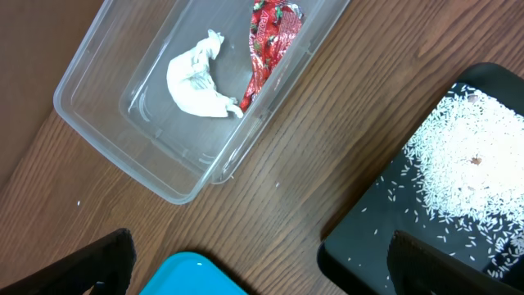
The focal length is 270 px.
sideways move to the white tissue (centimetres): left: 7
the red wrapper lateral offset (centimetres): right: 2
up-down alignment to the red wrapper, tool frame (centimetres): up: 8
